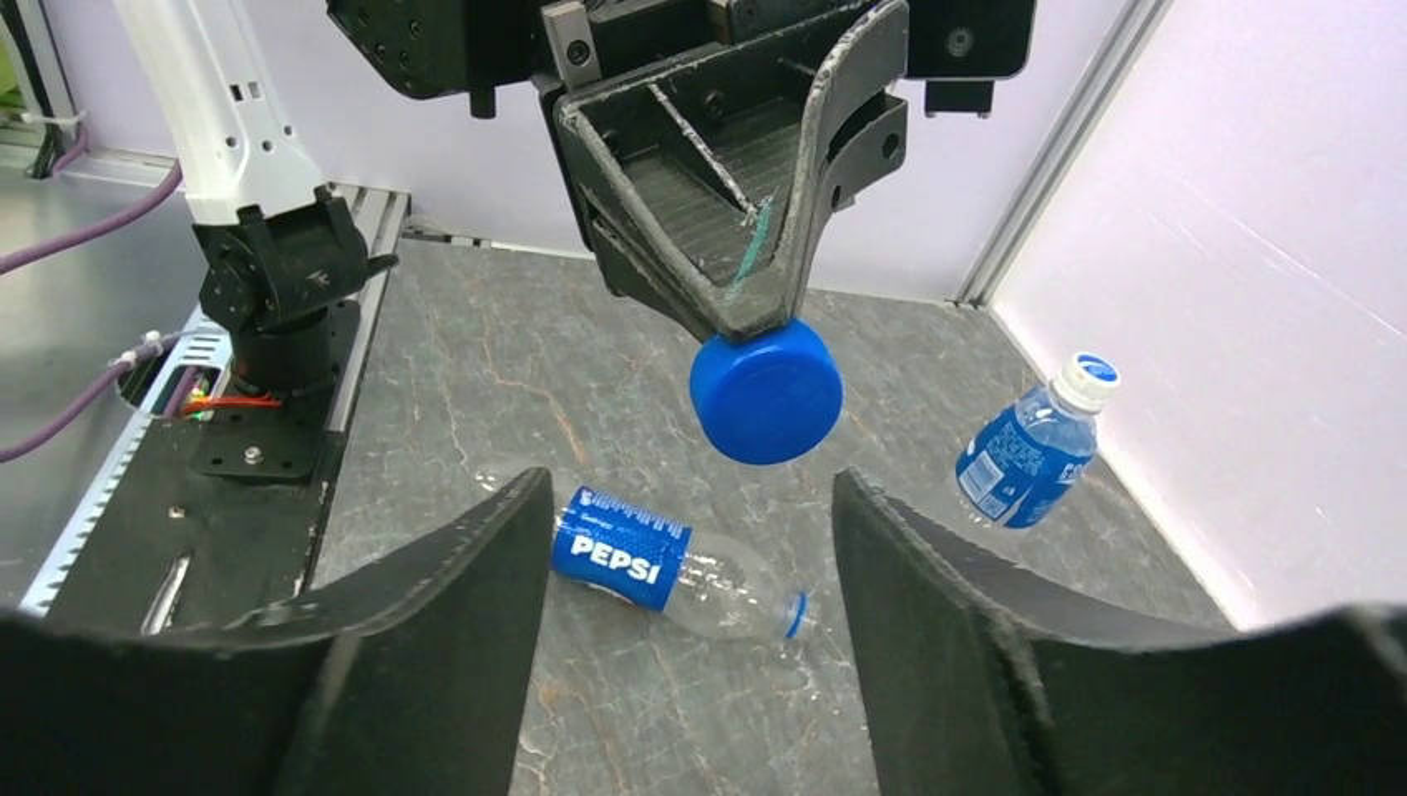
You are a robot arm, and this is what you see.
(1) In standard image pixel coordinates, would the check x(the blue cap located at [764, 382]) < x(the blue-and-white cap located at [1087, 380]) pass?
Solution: yes
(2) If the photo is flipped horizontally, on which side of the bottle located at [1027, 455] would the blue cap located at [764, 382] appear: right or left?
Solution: right
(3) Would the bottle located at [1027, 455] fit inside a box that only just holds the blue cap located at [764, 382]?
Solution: no
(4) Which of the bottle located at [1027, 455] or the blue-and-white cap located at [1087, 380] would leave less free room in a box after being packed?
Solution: the bottle
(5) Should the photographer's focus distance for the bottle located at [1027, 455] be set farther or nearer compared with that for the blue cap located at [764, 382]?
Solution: farther
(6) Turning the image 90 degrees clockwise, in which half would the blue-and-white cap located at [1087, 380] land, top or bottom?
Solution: bottom
